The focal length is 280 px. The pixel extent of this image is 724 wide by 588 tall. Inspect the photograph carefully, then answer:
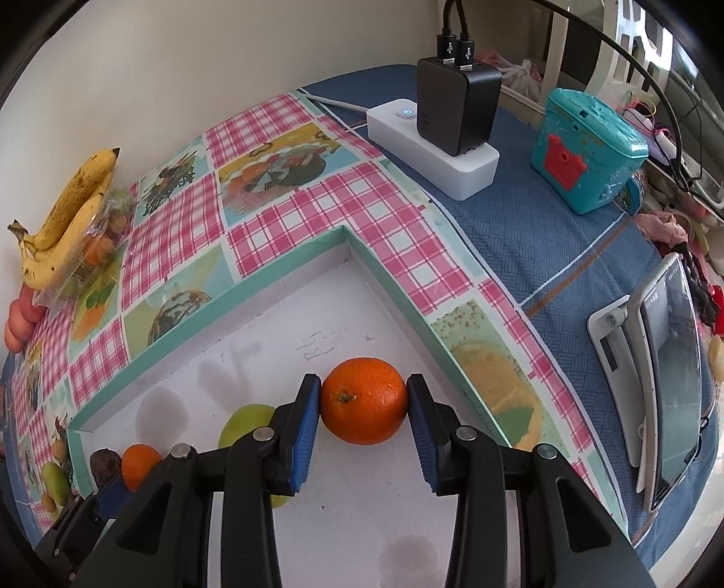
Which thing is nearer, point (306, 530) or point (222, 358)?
point (306, 530)

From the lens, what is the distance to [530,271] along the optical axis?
0.149m

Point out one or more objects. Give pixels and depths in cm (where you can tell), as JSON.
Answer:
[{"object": "power strip", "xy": [454, 171], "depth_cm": 16.4}, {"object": "green fruit", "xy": [247, 425]}]

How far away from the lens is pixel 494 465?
60 millimetres

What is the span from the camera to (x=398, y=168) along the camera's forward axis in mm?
185

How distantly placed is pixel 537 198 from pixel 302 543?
0.281m

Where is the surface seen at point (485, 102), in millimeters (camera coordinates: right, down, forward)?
(77, -128, 123)

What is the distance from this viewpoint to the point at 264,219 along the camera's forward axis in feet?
0.604

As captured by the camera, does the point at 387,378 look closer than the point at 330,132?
Yes

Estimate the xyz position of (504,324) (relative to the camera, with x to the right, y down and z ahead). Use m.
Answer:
(0.082, 0.008, 0.144)

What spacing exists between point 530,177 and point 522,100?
0.178m

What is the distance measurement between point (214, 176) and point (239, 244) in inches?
4.92

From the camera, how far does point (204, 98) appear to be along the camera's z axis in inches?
9.69

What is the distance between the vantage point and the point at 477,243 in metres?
0.161

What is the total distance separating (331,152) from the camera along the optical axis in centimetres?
20.7

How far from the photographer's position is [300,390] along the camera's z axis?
10.2 centimetres

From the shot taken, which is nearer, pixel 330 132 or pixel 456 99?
pixel 456 99
